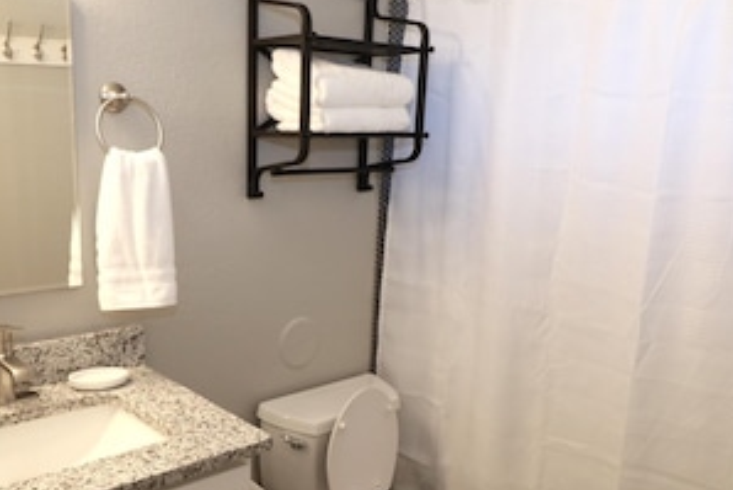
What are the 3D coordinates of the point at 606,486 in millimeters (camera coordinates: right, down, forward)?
(644, 665, 2045)

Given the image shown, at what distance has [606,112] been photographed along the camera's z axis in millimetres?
1999

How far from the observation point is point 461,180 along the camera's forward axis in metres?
2.28

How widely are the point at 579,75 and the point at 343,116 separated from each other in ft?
2.05

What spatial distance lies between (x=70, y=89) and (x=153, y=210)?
1.06ft

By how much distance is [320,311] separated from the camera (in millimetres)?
2266

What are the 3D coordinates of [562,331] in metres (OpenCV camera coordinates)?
(0.53, 0.25, 2.10)

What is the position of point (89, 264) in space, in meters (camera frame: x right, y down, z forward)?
(-0.67, 0.05, 1.69)

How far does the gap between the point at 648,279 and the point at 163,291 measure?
1205mm

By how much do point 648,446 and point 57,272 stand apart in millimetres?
1561

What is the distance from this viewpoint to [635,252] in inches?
77.3

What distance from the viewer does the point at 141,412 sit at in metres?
1.53

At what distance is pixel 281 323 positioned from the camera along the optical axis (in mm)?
2140

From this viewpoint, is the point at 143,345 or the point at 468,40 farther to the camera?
the point at 468,40

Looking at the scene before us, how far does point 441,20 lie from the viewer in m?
2.27

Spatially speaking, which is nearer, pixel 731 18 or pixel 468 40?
pixel 731 18

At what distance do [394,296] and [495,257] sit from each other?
38cm

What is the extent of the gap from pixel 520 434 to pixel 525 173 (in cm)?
76

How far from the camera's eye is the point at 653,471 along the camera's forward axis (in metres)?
1.98

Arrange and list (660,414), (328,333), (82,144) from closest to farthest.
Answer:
(82,144), (660,414), (328,333)

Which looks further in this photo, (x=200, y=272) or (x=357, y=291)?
(x=357, y=291)

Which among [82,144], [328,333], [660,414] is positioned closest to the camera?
[82,144]

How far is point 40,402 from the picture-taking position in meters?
1.51
